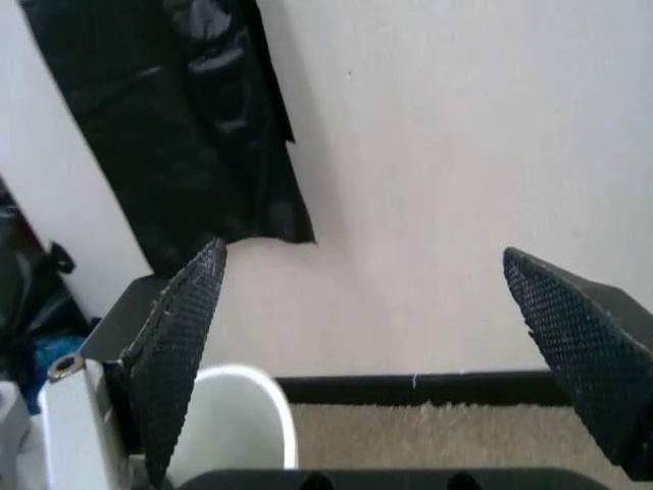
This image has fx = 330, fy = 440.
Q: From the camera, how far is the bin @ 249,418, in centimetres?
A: 38.7
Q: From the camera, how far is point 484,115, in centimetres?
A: 38.4
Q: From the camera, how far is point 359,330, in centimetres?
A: 58.2
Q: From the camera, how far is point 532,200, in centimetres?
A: 40.8
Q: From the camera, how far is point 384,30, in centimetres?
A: 37.8
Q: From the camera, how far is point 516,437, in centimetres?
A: 51.7
